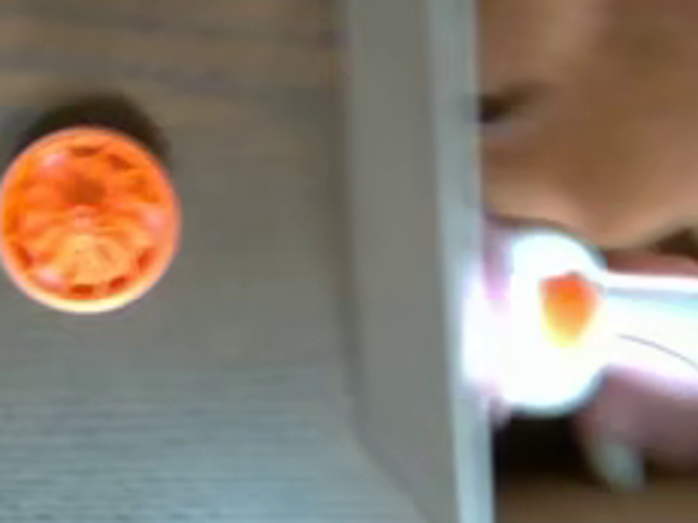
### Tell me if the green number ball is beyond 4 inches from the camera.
The camera can't see the green number ball from here.

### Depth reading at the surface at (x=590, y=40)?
I'd say 9.3 inches.

